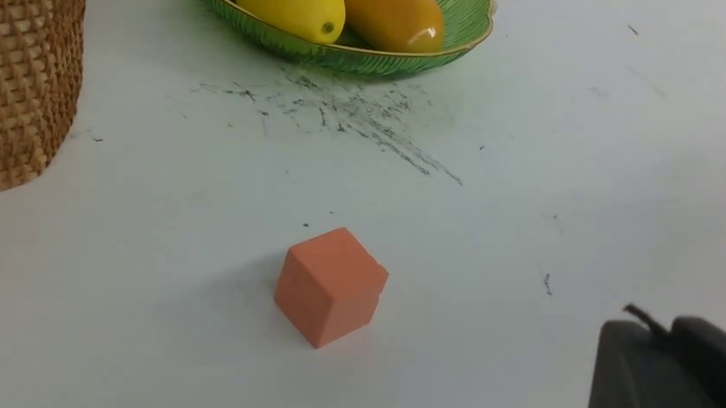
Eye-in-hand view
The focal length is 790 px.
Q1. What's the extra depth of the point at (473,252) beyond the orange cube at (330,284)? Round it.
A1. 11 centimeters

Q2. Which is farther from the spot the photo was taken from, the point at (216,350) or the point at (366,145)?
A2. The point at (366,145)

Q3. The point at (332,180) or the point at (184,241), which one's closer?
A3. The point at (184,241)

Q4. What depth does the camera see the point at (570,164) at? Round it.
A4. 56 centimeters

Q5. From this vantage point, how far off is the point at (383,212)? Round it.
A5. 46 centimeters

